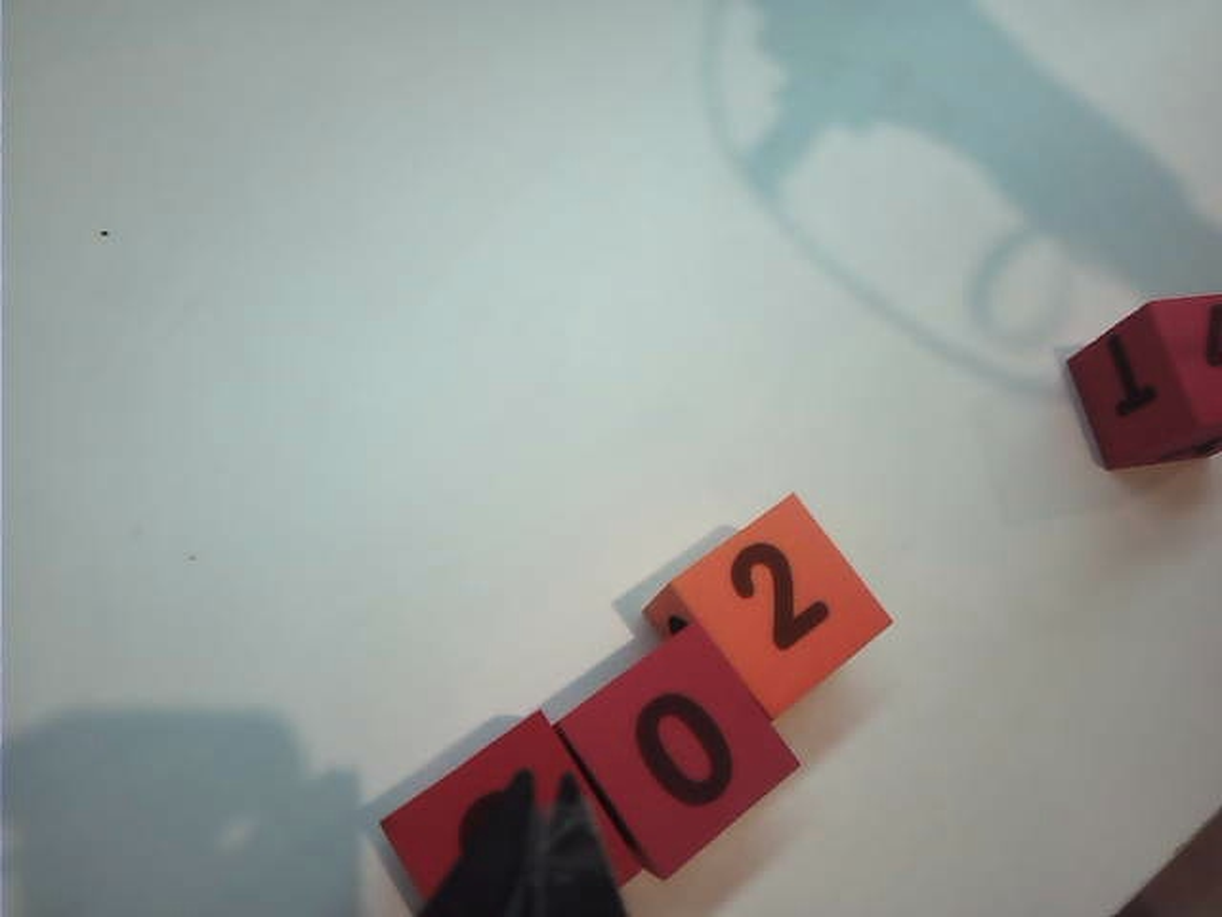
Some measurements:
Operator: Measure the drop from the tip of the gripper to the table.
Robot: About 20.0 cm.
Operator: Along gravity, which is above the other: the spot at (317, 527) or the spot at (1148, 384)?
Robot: The spot at (1148, 384).
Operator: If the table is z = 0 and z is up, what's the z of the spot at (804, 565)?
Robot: About 5.0 cm.
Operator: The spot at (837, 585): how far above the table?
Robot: About 5.0 cm.
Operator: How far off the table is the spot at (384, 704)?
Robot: About 0.0 cm.
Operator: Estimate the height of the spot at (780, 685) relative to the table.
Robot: About 5.0 cm.
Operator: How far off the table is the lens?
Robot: About 30.3 cm.
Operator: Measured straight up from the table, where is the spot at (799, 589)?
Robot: About 5.0 cm.
